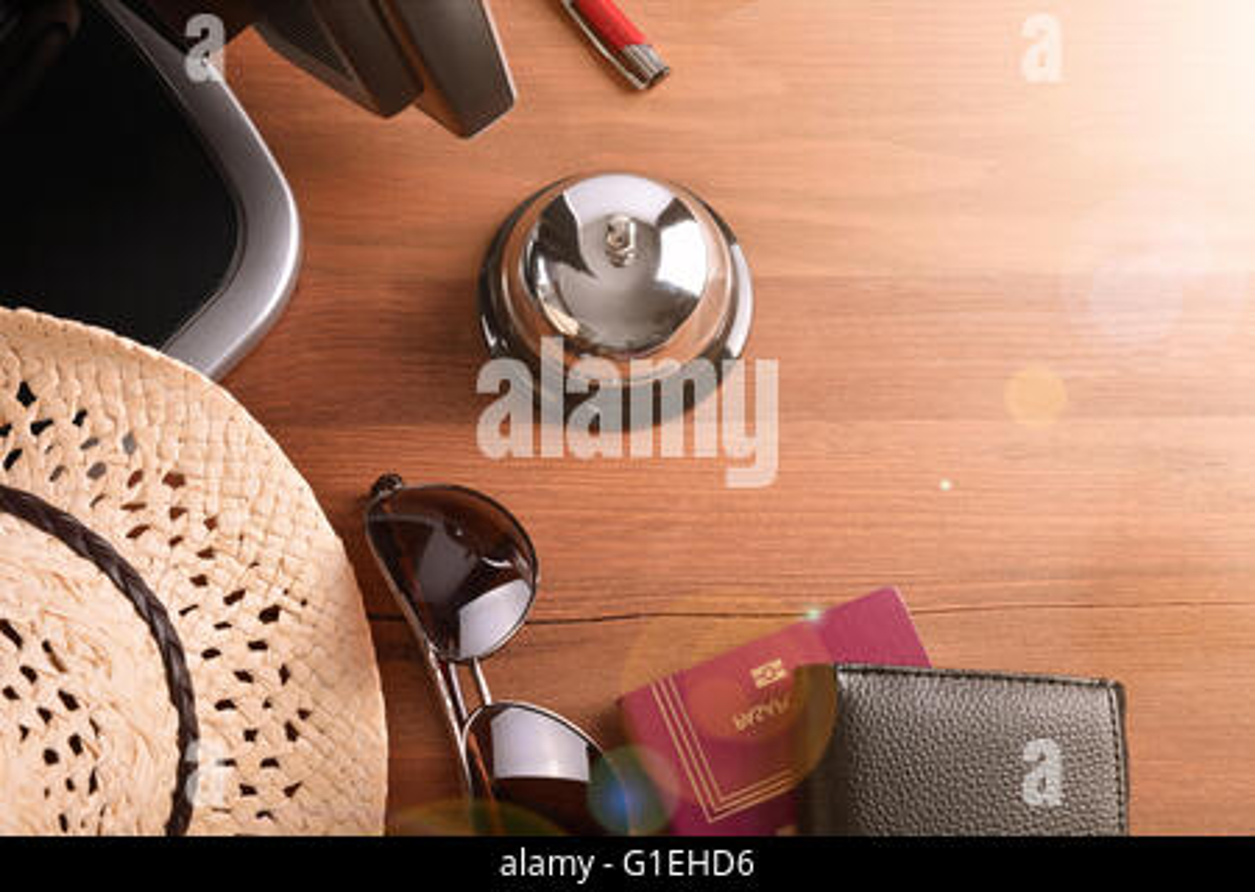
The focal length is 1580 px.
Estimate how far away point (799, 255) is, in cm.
51.3
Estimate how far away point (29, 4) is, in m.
0.432
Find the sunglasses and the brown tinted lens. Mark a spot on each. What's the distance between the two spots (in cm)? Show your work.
Sunglasses: pixel (467, 628), depth ≈ 46.8 cm
Brown tinted lens: pixel (455, 564), depth ≈ 46.9 cm
Offset across the image ≈ 1.9 cm
Depth offset = 46.9 - 46.8 = 0.1 cm
Total distance = sqrt(offset across the image^2 + depth offset^2) = sqrt(1.9^2 + 0.1^2) = 1.9 cm
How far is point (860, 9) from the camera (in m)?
0.528
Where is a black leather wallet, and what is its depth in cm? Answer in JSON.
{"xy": [963, 754], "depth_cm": 45.1}
